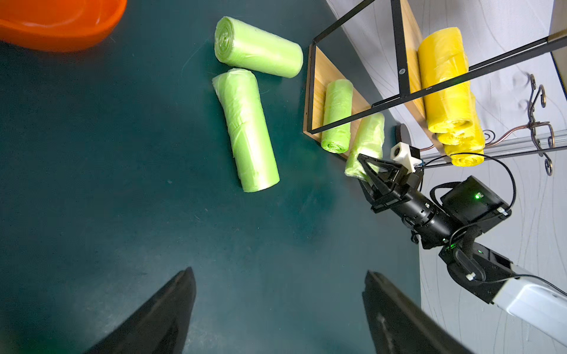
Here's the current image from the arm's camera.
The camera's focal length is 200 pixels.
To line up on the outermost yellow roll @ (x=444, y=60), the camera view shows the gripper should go up.
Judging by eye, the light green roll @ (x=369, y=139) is 368 millimetres from the camera.
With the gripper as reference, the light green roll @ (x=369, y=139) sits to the right.
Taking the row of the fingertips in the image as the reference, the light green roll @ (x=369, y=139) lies above it.
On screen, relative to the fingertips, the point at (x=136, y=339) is lower.
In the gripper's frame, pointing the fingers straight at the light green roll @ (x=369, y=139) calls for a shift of 164 millimetres right and 28 millimetres down.
